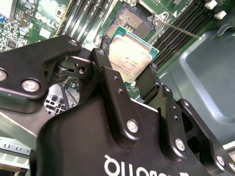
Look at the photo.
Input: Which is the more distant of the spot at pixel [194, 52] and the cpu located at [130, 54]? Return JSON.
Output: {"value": "spot at pixel [194, 52]"}
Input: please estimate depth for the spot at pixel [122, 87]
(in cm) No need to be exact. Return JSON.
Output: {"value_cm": 9}
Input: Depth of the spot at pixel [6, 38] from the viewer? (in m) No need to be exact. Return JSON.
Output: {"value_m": 0.21}
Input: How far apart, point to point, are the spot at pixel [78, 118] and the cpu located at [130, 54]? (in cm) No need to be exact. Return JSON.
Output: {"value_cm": 10}
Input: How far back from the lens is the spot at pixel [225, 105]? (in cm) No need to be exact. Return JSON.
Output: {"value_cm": 14}
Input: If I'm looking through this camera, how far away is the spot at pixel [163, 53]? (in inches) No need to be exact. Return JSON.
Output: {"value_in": 9}
